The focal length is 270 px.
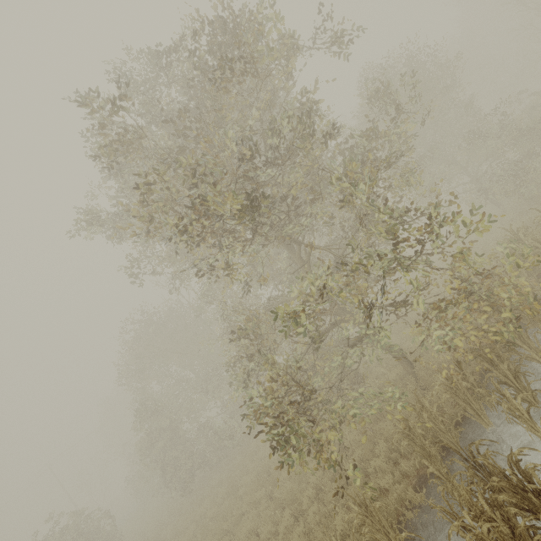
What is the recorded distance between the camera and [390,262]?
5094 mm

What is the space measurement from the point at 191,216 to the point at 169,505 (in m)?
25.4

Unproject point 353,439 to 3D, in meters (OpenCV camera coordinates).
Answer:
(2.85, 5.78, 9.27)

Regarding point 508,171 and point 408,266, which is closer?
point 408,266

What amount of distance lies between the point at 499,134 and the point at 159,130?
16470 millimetres

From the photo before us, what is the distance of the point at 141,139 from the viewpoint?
592 cm

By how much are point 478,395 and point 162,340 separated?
57.4 feet

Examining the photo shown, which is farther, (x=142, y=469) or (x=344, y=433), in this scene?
(x=142, y=469)

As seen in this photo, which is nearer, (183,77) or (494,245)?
(183,77)

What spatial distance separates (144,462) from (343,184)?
21983 mm

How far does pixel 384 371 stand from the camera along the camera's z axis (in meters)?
11.4

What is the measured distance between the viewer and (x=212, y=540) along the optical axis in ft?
36.3

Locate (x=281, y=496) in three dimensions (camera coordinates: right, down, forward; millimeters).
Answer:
(373, 7974, 9539)

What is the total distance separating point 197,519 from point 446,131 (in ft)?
90.0

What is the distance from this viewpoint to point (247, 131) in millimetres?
6289

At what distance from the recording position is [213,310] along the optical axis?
1681 cm

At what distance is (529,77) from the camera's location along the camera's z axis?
24406 millimetres

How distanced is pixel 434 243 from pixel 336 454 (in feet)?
15.4

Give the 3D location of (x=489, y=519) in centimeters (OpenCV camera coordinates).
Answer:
(317, 361, 393)

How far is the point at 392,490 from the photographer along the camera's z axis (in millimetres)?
6645

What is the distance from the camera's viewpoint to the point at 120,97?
208 inches

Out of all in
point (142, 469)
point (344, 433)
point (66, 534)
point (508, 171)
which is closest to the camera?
point (344, 433)

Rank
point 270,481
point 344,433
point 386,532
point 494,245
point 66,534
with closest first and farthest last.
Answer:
point 386,532 → point 344,433 → point 270,481 → point 494,245 → point 66,534
